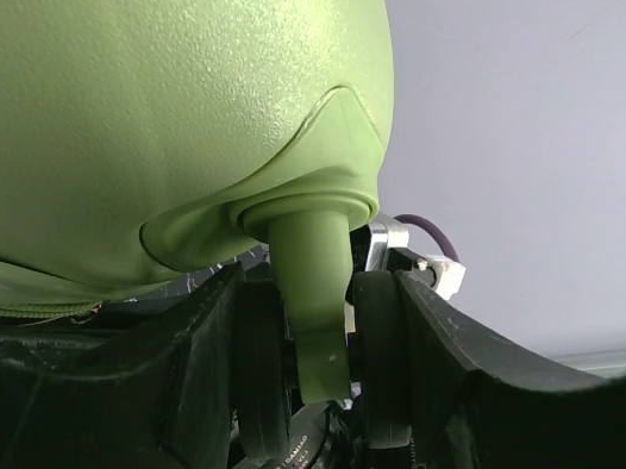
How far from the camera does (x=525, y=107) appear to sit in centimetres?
51.4

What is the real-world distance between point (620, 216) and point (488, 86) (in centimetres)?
24.4

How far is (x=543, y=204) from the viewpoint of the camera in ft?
1.883

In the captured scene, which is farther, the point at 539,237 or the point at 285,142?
the point at 539,237

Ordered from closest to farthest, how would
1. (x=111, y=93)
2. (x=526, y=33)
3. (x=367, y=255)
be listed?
(x=111, y=93)
(x=367, y=255)
(x=526, y=33)

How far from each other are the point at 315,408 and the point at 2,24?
176 mm

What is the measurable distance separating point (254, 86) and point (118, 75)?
26mm

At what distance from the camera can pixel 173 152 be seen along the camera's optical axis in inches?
3.87

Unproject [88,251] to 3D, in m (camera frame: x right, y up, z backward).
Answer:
(-0.055, -0.004, -0.115)

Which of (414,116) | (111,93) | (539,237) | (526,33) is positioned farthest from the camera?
(539,237)

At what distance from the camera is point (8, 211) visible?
3.97 inches

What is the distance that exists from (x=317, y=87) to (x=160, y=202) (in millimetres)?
45

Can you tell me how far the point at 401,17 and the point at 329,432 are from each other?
0.422 metres

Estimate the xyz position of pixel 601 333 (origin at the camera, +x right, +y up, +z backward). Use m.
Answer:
(0.429, -0.148, -0.672)

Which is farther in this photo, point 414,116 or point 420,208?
point 420,208

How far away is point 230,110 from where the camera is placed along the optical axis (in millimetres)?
98

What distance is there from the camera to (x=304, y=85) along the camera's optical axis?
10.4cm

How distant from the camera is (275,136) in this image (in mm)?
105

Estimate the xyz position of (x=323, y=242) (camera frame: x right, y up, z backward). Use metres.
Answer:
(0.003, -0.002, -0.123)

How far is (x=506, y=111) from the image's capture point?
51.9 centimetres

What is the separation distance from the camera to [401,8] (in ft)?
1.559

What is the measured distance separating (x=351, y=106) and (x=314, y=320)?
54 mm

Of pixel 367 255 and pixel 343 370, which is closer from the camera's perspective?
pixel 343 370
